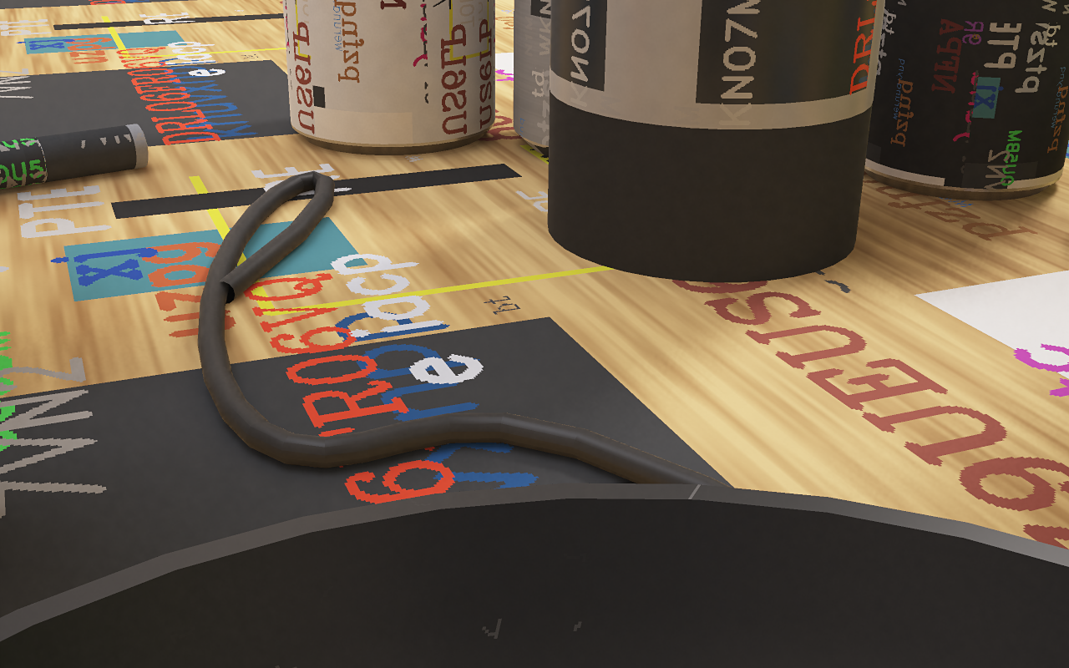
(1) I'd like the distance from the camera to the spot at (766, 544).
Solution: approximately 12.2 centimetres
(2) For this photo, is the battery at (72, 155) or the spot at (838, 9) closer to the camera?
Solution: the spot at (838, 9)
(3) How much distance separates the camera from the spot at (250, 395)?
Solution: approximately 25.7 centimetres
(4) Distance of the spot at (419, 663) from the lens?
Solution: approximately 12.1 centimetres
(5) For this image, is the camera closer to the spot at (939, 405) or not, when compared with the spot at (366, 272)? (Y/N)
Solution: Y
